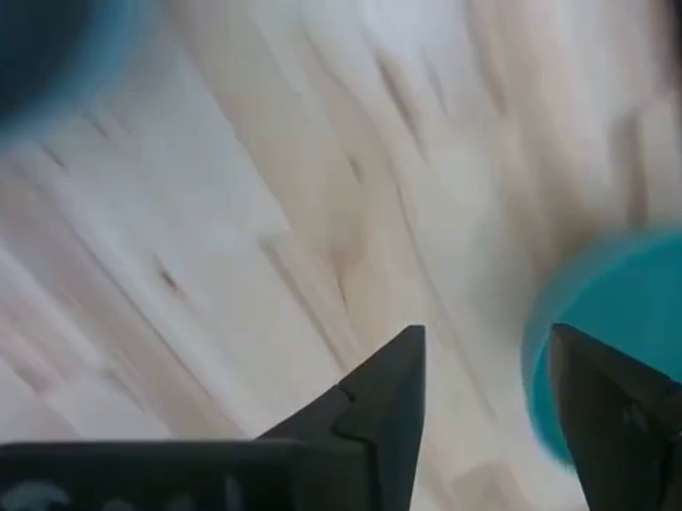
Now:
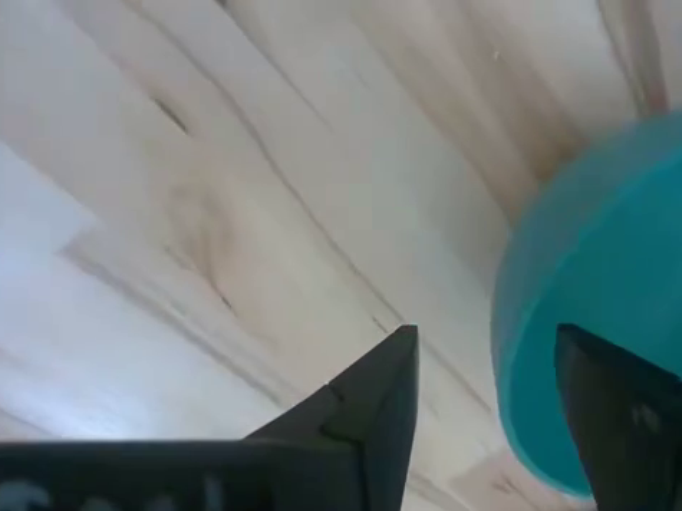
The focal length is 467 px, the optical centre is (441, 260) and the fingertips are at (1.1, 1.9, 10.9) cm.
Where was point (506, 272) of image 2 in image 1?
[531, 318]
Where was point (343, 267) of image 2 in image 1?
[429, 294]
